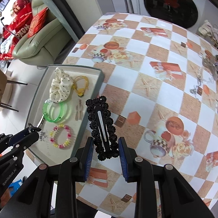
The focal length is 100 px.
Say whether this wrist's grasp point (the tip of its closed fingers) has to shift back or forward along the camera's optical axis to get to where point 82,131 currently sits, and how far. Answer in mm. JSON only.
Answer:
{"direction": "forward", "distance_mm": 108}

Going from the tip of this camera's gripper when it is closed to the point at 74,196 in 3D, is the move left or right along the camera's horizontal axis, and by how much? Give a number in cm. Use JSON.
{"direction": "left", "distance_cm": 1.6}

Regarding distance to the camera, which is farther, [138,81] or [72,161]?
[138,81]

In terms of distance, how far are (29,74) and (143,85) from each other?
1770 mm

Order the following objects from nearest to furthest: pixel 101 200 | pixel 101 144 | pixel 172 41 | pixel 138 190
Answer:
pixel 138 190 < pixel 101 144 < pixel 101 200 < pixel 172 41

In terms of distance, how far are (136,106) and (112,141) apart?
141 millimetres

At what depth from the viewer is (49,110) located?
28.2 cm

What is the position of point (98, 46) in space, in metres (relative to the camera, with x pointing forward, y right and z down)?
(0.304, -0.035, -0.213)

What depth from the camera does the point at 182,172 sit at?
17.2 cm

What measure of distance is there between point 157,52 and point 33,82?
1.507 m

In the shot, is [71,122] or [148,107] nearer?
[148,107]

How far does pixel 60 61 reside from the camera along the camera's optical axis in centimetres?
108.0

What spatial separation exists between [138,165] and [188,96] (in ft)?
0.812

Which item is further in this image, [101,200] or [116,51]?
[116,51]

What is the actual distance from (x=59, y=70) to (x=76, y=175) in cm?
27.1

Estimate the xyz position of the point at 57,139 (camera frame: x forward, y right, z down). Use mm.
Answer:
(255, -144, 85)

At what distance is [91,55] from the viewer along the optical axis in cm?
30.0

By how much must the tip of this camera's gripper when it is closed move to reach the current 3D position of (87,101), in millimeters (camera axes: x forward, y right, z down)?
(2, -25, -53)

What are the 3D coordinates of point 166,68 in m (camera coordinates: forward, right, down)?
(0.238, 0.157, -0.112)

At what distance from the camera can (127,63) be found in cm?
26.5

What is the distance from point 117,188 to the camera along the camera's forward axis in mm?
200

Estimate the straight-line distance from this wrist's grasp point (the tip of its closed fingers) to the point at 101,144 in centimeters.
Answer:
1.4

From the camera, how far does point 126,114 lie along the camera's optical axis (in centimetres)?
23.7

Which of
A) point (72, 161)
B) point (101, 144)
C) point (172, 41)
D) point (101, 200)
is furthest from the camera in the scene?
point (172, 41)

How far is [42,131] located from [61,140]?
0.082 metres

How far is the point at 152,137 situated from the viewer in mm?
213

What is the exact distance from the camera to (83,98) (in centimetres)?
26.6
